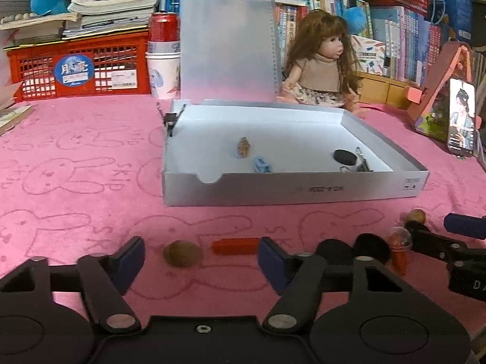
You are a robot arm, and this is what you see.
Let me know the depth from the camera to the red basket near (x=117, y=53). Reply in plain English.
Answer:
That's 56.3 cm.
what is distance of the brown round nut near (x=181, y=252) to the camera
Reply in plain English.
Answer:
It's 18.2 cm away.
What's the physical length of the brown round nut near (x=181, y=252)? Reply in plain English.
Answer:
2.7 cm or so.
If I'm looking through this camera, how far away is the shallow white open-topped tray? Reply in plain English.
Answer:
Around 37.9 cm.
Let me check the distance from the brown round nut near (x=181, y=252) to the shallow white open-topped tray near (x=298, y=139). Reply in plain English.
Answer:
roughly 26.9 cm
